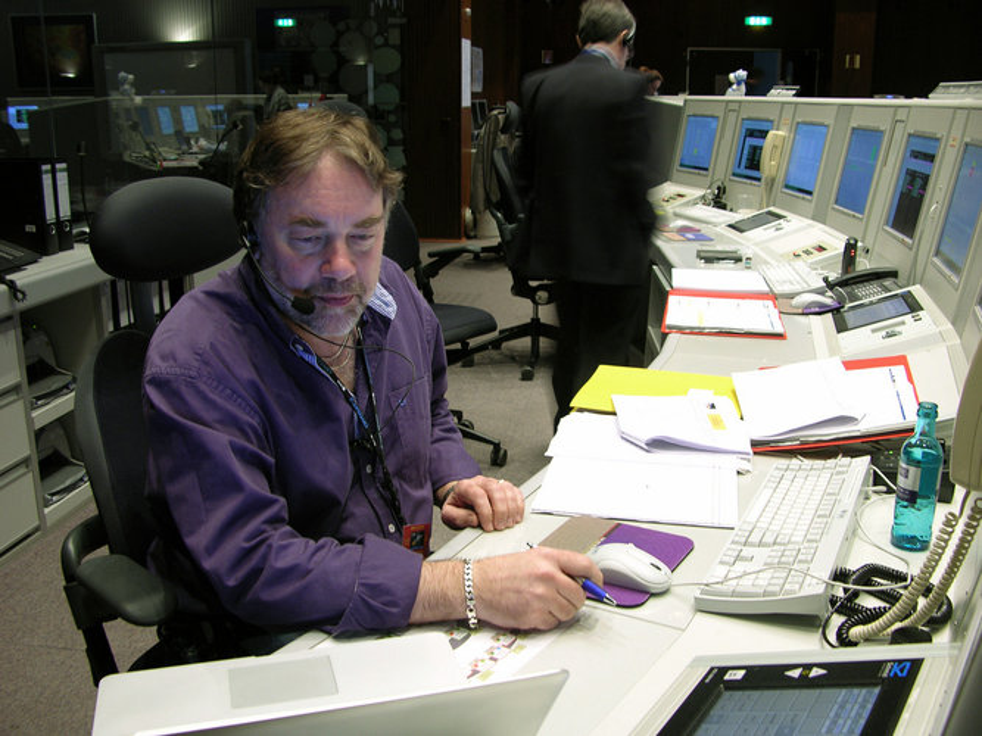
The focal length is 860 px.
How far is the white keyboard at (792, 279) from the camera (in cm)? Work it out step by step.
Edge pixels: (763, 279), (822, 276)
Actual size ≈ 17.6 cm
Apparent size = √((822 − 763)² + (279 − 276)²) = 59 px
Depth = focal length × actual size ÷ apparent size = 860 × 17.6 ÷ 59 = 256.5 cm
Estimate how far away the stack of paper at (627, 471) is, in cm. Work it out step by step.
Edge pixels: (550, 443), (750, 467)
Actual size ≈ 31.3 cm
Apparent size = √((750 − 550)² + (467 − 443)²) = 201 px
Depth = focal length × actual size ÷ apparent size = 860 × 31.3 ÷ 201 = 133.9 cm
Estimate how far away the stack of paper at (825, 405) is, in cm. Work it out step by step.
Edge pixels: (739, 410), (914, 385)
Actual size ≈ 31.7 cm
Apparent size = √((914 − 739)² + (410 − 385)²) = 177 px
Depth = focal length × actual size ÷ apparent size = 860 × 31.7 ÷ 177 = 154.0 cm
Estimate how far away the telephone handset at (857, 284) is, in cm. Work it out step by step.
Edge pixels: (829, 293), (899, 274)
Actual size ≈ 19.7 cm
Apparent size = √((899 − 829)² + (293 − 274)²) = 73 px
Depth = focal length × actual size ÷ apparent size = 860 × 19.7 ÷ 73 = 232.1 cm
